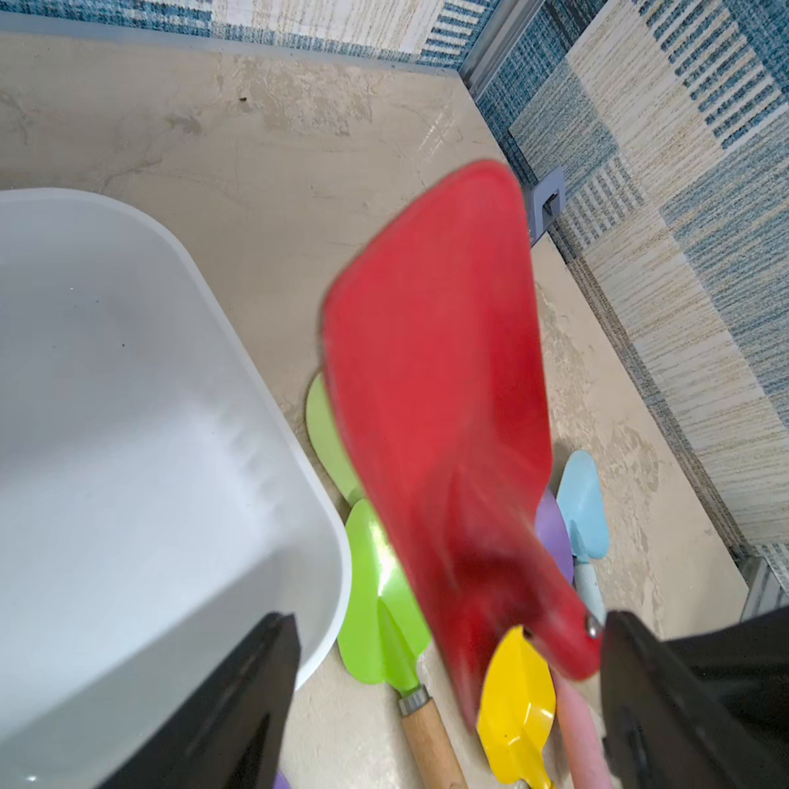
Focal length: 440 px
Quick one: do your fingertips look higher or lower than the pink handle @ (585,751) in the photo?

higher

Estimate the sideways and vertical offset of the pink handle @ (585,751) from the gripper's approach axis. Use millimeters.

right 94 mm / down 267 mm

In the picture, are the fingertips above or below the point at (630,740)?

above

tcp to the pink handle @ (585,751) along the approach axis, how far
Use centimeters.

10.3 cm

